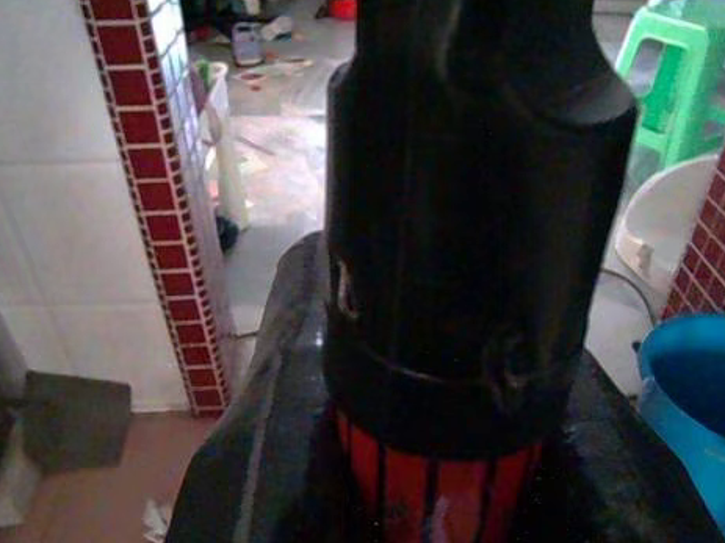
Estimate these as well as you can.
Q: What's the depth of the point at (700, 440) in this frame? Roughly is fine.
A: about 800 millimeters
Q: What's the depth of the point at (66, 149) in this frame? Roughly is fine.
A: about 842 millimeters
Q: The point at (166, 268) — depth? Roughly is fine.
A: about 943 millimeters
